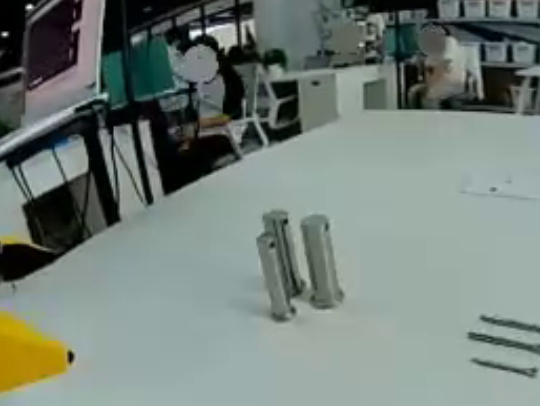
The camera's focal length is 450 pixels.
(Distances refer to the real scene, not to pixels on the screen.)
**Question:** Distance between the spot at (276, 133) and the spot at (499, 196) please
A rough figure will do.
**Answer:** It's about 336 cm.

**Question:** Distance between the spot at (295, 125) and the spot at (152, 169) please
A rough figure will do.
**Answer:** It's about 187 cm.

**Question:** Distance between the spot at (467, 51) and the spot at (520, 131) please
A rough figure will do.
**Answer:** It's about 413 cm.

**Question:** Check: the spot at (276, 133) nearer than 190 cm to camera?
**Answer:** No

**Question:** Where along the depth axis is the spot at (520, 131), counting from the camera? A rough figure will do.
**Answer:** About 78 cm from the camera.

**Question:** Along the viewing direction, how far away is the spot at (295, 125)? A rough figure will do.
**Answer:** 381 cm.

